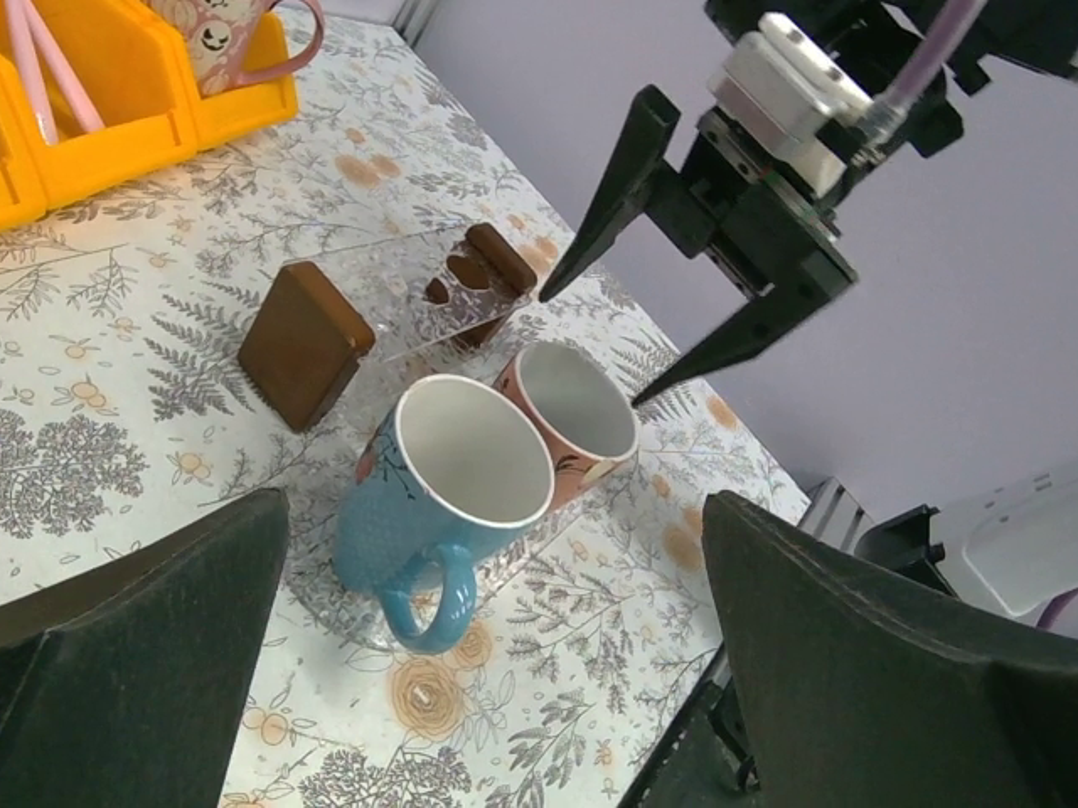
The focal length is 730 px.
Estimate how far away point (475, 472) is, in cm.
36.6
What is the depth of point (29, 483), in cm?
31.2
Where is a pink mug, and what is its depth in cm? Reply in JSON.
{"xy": [223, 46], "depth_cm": 46.9}
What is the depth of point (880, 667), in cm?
8.0
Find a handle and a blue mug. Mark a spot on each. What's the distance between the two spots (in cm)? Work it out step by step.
Handle: at (426, 640), depth: about 28.9 cm
Blue mug: at (437, 517), depth: about 29.5 cm
Offset across the image: about 4.9 cm
Depth offset = 29.5 - 28.9 = 0.6 cm
Straight-line distance = sqrt(offset across the image^2 + depth offset^2) = sqrt(4.9^2 + 0.6^2) = 4.9 cm
